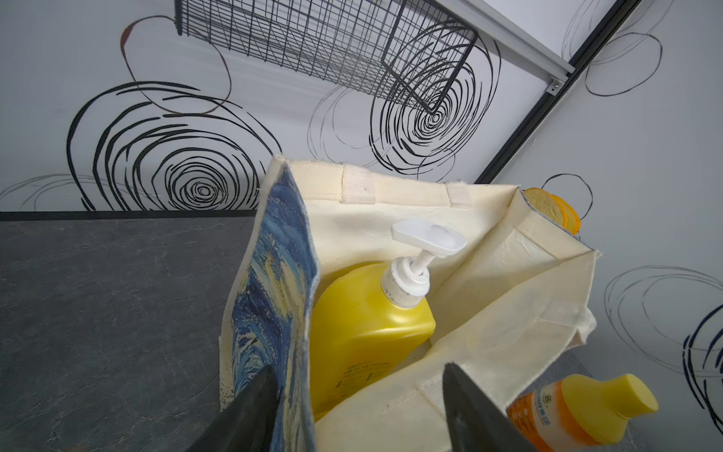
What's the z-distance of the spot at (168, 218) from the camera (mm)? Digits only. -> 426
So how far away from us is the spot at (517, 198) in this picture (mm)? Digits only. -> 320
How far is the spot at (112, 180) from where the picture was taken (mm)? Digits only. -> 398
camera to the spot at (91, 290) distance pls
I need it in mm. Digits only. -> 320
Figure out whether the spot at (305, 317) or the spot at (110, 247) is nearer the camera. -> spot at (305, 317)
